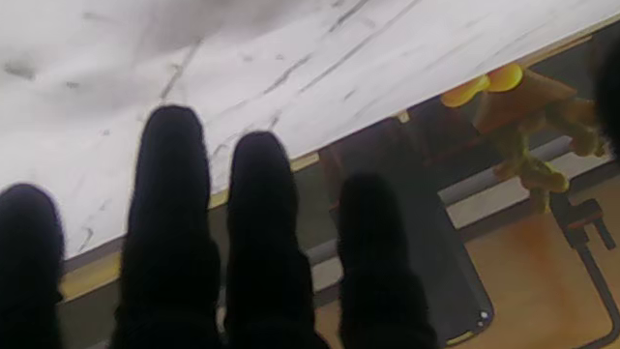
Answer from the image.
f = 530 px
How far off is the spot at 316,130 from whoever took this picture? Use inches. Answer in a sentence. The z-distance from the camera to the spot at 316,130 is 12.8 in.
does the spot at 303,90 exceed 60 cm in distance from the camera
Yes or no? No
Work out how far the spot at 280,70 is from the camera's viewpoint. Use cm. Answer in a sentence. The spot at 280,70 lies at roughly 19.2 cm from the camera.
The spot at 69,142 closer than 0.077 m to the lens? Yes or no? No
